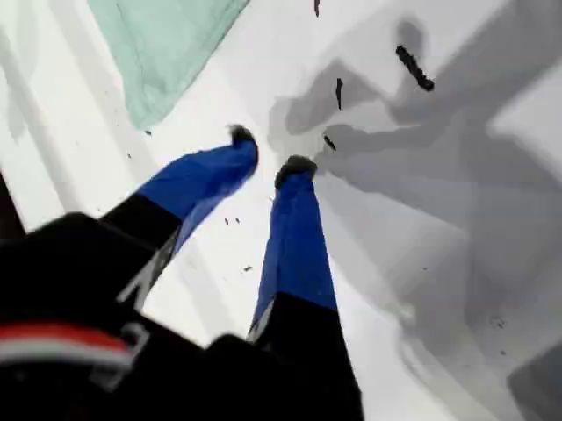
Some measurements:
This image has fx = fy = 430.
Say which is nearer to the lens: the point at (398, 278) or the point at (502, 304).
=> point at (502, 304)
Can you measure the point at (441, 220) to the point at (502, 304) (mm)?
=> 27
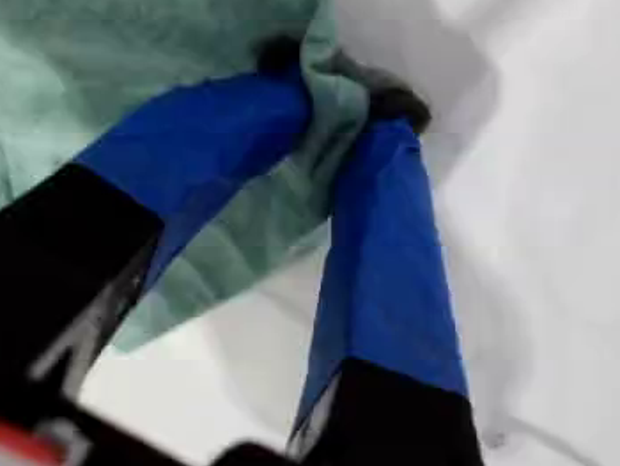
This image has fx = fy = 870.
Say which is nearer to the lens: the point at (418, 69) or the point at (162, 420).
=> point at (418, 69)
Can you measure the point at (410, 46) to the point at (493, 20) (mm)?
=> 17
